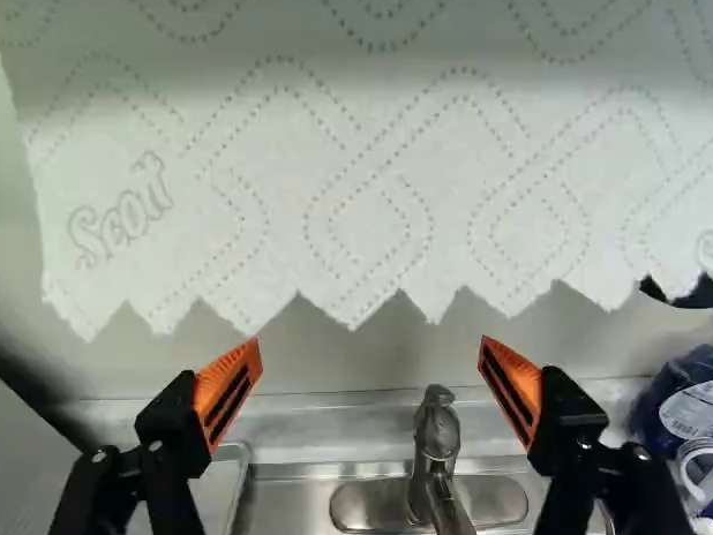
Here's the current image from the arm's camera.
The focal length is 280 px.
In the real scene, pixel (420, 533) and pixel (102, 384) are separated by 484 mm, point to point.
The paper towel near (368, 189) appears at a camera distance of 65 mm.
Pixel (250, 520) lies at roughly 349 mm from the camera.
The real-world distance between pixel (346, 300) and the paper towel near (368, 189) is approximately 26 mm.
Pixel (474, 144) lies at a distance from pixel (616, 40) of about 38 mm.
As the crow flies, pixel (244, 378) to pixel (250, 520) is 338 mm.
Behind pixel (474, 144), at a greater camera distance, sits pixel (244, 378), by 96 mm.
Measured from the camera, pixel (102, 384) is 401 mm away.
